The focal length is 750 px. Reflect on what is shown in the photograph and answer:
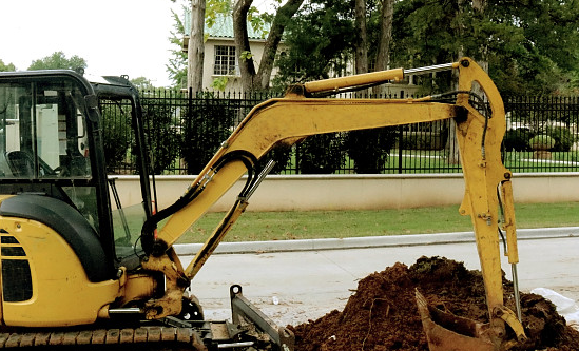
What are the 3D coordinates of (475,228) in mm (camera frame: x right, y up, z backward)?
(1482, -422, -5994)

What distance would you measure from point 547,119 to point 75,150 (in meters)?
17.0

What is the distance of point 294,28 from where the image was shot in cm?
2566

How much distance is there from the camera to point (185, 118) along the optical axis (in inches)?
737

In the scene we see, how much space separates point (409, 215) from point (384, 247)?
3.40 meters

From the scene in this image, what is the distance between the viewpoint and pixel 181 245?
44.9 ft

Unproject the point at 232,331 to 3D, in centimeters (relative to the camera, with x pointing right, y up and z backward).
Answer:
(-51, -139, -658)

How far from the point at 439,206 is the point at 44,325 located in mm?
14449

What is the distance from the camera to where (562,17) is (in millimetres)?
25580

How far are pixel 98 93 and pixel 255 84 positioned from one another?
18945mm

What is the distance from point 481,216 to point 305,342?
1.99 meters

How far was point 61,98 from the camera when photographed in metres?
5.92

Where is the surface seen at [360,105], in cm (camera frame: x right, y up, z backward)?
(57, 56, -606)

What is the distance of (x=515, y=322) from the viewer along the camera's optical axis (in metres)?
5.91

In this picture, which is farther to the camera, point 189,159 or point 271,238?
point 189,159

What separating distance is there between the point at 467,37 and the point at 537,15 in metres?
3.08

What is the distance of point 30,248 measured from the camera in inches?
220

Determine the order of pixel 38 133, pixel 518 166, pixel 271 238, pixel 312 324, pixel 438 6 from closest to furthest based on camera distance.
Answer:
1. pixel 38 133
2. pixel 312 324
3. pixel 271 238
4. pixel 518 166
5. pixel 438 6

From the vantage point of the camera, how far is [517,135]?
72.3 feet

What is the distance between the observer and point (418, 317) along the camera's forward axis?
21.4 ft

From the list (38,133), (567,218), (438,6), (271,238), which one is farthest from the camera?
(438,6)

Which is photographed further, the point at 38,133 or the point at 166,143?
the point at 166,143

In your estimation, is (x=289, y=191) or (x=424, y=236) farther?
(x=289, y=191)
